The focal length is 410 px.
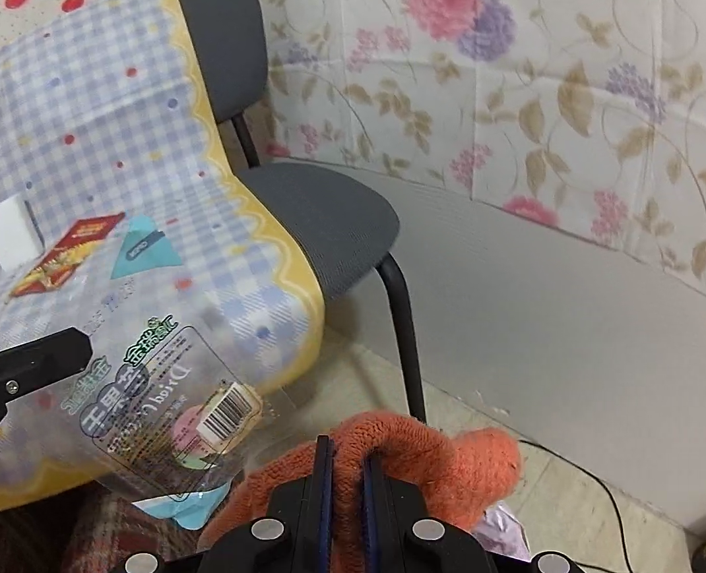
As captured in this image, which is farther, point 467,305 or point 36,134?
point 467,305

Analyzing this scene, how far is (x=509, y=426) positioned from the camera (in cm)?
68.1

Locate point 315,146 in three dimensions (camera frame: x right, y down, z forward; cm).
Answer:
(-6.4, -25.1, 69.3)

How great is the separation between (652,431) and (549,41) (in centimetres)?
53.7

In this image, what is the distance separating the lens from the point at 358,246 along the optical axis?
33.8 centimetres

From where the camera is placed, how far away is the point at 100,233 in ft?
1.447

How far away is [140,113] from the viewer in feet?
1.602

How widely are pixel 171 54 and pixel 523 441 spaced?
0.862 metres

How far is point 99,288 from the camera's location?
317 mm

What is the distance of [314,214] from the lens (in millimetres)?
373

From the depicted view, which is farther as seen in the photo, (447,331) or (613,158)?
(447,331)

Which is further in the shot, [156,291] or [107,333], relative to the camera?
[156,291]

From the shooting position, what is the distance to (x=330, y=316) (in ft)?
3.066

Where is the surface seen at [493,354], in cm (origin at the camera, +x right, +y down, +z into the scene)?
(23.2, 10.7, 63.8)

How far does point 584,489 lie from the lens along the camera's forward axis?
56.1 cm

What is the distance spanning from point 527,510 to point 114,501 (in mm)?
607

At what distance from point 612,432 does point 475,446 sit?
21.84 inches

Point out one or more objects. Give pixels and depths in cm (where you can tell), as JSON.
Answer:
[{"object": "wrapper", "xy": [168, 407]}, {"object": "blue checked cloth", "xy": [75, 130], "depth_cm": 44.9}, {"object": "grey chair", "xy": [327, 216], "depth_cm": 36.9}, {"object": "orange knit glove", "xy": [406, 447], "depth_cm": 11.2}, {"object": "teal packet", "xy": [144, 246]}, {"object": "white sponge", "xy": [9, 233], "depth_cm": 41.1}]
